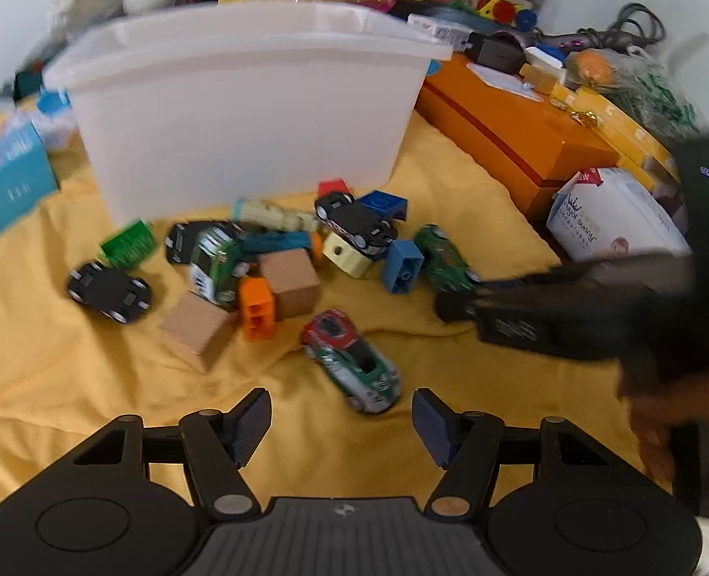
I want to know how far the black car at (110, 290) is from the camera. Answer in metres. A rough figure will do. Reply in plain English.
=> From the viewpoint of this photo, the black car at (110, 290) is 0.19 metres away.
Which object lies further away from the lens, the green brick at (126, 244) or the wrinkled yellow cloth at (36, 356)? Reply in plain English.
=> Of the green brick at (126, 244) and the wrinkled yellow cloth at (36, 356), the one sitting further away is the green brick.
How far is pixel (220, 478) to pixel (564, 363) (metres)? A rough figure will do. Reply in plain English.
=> The vector from pixel (220, 478) to pixel (564, 363) has a length of 0.24 metres.
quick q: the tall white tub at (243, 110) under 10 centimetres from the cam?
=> No.
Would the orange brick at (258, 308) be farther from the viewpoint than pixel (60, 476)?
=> Yes.
